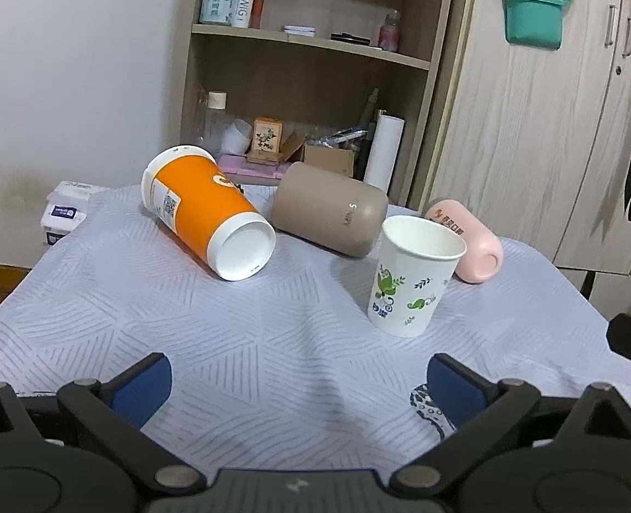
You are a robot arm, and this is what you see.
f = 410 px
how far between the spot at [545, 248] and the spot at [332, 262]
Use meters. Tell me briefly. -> Roughly 0.693 m in a straight line.
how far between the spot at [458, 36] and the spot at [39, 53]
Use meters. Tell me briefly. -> Roughly 1.105 m in a straight line.
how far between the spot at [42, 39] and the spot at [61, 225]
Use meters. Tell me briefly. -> Roughly 0.608 m in a straight line.
